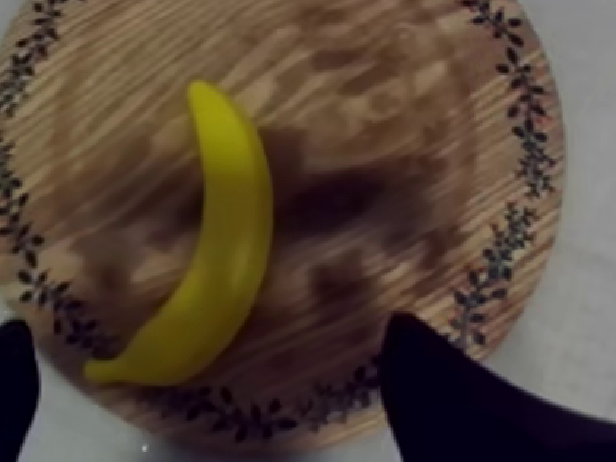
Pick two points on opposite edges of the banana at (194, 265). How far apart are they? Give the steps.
Real size ≈ 12.1 cm
Edge pixels: (150, 384), (249, 121)
Size in pixels = √((249 − 150)² + (384 − 121)²) = 281 px
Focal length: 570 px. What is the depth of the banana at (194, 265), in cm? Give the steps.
Distance = focal length × real size ÷ size in pixels = 570 × 12.1 ÷ 281 = 24.5 cm
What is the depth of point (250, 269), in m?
0.234
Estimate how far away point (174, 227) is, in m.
0.270
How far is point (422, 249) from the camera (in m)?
0.251
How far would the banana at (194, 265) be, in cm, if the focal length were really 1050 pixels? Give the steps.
Distance = focal length × real size ÷ size in pixels = 1050 × 12.1 ÷ 281 = 45.2 cm
